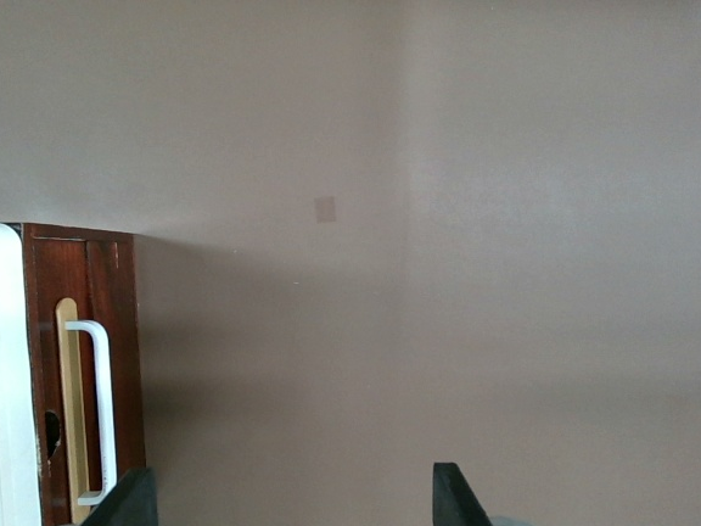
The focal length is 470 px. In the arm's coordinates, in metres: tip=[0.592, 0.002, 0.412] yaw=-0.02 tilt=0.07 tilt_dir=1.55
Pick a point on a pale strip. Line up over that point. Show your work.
Pale strip: pixel (71, 409)
Going straight down, the gripper lands at: (314, 308)
Offset right in the picture ≈ -0.213 m
Offset up in the picture ≈ -0.068 m
Picture right, in the arm's axes = (cos(yaw), sin(yaw)) = (cos(-0.02), sin(-0.02)) = (1.000, -0.020)
Picture up, in the arm's axes = (-sin(yaw), cos(yaw)) = (0.020, 1.000)
Move = offset right · picture right + offset up · picture up = -0.213 · (1.000, -0.020) + (-0.068) · (0.020, 1.000) = (-0.214, -0.064) m
Goal = tip + move = (0.592, 0.002) + (-0.214, -0.064) = (0.378, -0.062) m
Length of the move = √((-0.214)² + (-0.064)²) = 0.223 m
Lined up already (within 0.02 m)? 0.223 ≥ 0.02, so no
